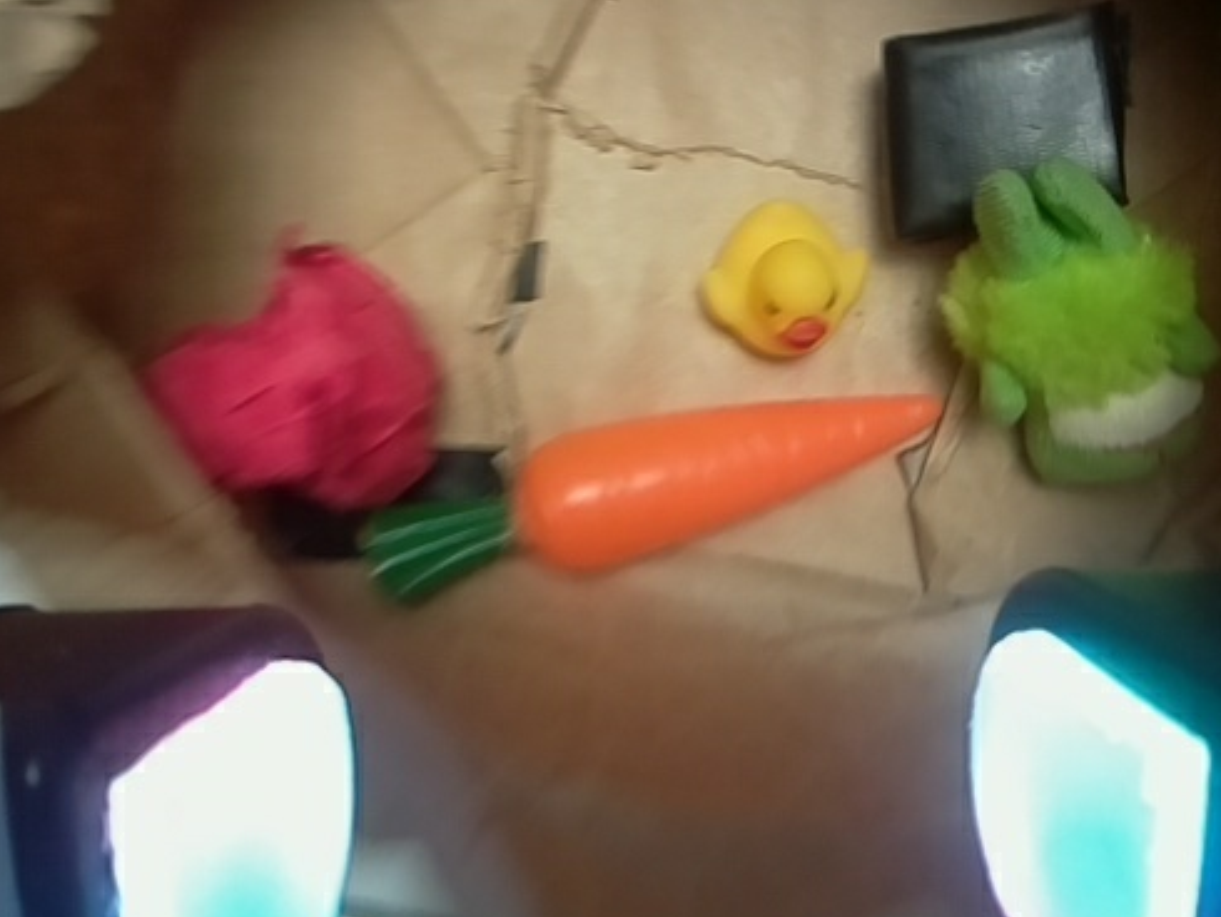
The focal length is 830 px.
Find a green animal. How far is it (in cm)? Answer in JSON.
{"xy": [1070, 305], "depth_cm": 16.2}
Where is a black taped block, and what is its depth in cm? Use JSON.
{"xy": [1015, 93], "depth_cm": 16.9}
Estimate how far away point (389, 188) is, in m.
0.192
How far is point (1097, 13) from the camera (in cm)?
16.5
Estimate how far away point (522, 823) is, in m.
0.190
